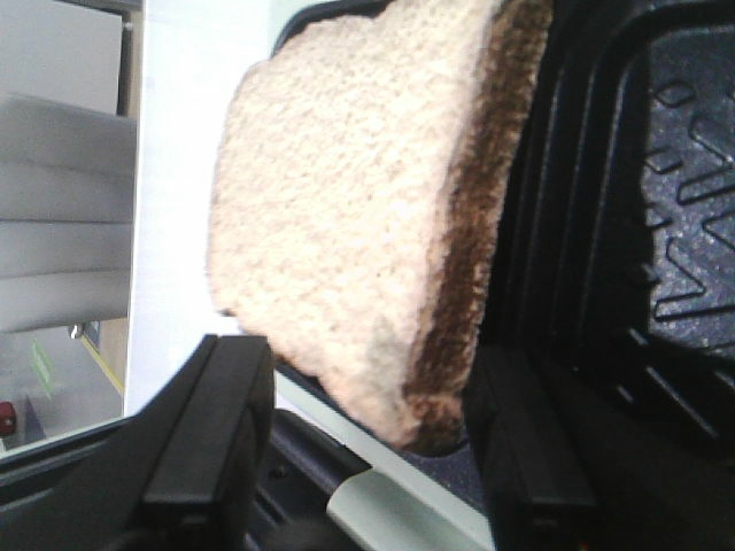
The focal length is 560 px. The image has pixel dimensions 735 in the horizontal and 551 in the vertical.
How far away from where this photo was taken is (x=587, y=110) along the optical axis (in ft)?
0.408

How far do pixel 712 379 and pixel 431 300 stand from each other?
2.22 inches

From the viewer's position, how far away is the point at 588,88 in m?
0.123

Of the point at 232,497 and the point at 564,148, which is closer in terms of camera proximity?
the point at 232,497

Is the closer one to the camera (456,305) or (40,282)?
(456,305)

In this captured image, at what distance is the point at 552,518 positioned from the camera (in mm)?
75

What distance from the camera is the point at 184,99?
1.432 ft

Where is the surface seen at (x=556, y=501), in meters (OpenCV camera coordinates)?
(0.025, 0.033, 0.075)

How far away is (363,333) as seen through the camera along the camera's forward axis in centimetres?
13.8

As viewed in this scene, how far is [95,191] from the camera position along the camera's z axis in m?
1.315

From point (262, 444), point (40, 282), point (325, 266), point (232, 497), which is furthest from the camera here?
point (40, 282)

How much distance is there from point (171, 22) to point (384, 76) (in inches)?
14.83

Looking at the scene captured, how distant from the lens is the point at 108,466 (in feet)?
0.248

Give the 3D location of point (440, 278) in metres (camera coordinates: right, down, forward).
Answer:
(0.016, 0.006, 0.122)

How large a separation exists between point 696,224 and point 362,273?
0.074 m

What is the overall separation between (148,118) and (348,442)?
403 millimetres

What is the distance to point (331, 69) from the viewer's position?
0.160 metres

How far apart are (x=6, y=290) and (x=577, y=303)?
131.4 cm

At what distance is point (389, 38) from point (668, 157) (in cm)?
7.2

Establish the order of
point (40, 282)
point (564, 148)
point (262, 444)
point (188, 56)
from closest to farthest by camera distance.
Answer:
1. point (262, 444)
2. point (564, 148)
3. point (188, 56)
4. point (40, 282)

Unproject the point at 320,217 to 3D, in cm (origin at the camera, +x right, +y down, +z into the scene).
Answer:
(-1.4, -0.9, 16.1)

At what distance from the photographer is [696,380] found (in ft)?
0.369
